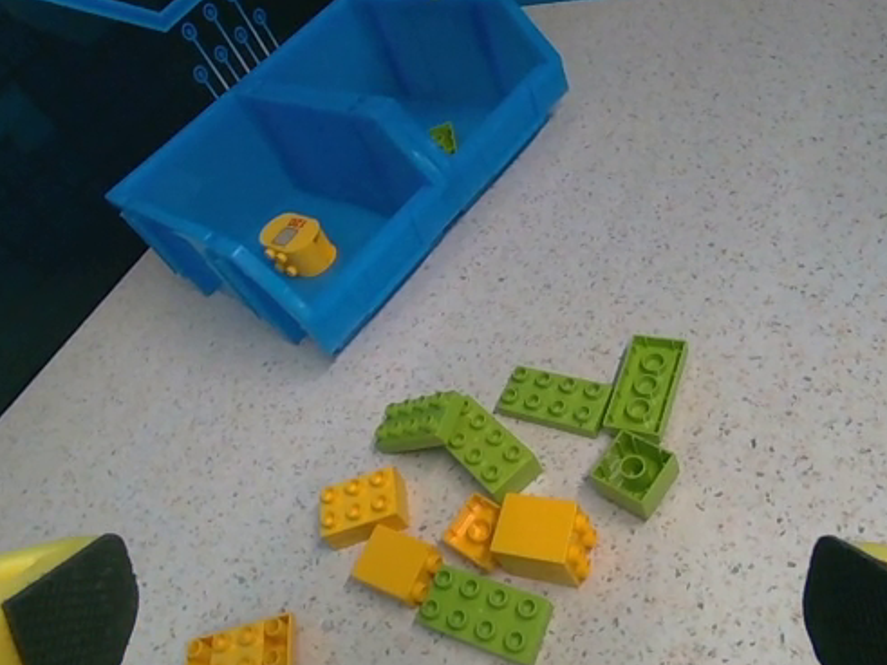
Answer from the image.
the brick at (495, 609) width (real) (cm) ... 3.1
farther one between the tray at (369, 293) and the brick at (495, 609) ... tray
